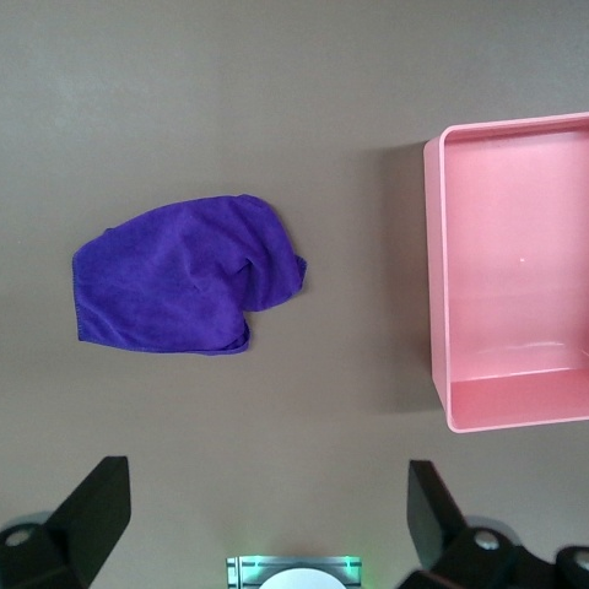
### Say the move that gets the fingers lined up with the cloth at (167, 282). Use a full sentence.
In the wrist camera view, aligning the jaws with the cloth at (167, 282) takes a move of 0.151 m left and 0.028 m up.

### Quick one: depth of the cloth at (167, 282)? Use a full sentence.
Along the camera's viewing axis, the cloth at (167, 282) is 0.574 m out.

